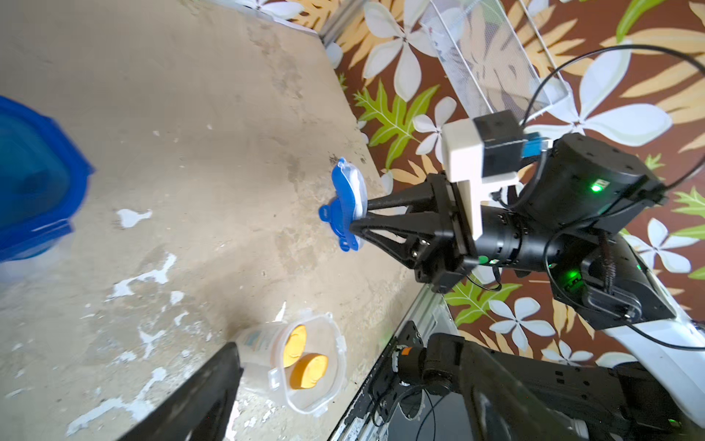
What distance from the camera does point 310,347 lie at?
0.898 ft

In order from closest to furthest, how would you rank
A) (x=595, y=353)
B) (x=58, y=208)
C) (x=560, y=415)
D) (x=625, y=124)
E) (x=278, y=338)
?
1. (x=58, y=208)
2. (x=278, y=338)
3. (x=560, y=415)
4. (x=625, y=124)
5. (x=595, y=353)

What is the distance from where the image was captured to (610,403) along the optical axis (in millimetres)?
327

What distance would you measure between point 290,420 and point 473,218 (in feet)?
1.148

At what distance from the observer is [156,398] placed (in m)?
0.253

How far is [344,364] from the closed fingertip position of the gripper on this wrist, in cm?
19.5

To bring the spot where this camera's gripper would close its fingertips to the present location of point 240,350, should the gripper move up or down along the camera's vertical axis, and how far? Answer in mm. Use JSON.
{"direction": "down", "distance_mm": 96}

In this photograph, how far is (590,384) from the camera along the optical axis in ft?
1.138

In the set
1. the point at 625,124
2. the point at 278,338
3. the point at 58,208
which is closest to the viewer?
the point at 58,208

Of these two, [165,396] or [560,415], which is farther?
[560,415]

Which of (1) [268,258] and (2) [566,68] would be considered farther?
(2) [566,68]

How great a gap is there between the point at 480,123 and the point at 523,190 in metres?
0.107

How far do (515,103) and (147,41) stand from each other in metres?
0.659

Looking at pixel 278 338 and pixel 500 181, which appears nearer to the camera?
pixel 500 181

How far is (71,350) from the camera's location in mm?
222

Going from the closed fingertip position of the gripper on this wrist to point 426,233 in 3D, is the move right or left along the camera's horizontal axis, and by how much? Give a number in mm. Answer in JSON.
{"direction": "right", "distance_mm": 64}

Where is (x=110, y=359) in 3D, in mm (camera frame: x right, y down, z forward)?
(-230, 127, 237)

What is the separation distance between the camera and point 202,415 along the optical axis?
0.072 m

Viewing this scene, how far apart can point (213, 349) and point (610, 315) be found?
0.406 meters

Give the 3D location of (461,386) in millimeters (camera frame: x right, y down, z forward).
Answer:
(43, 61, 96)

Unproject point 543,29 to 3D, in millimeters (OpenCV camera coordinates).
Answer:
(367, -335, 468)

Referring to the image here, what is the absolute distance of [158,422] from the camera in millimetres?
60

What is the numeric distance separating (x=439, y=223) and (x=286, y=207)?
294 mm

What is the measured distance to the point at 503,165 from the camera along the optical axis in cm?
16.1

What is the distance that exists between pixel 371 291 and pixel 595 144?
0.424 metres

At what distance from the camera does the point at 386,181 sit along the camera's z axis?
767mm

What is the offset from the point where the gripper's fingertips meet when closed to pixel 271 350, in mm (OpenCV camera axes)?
(-77, 71, 147)
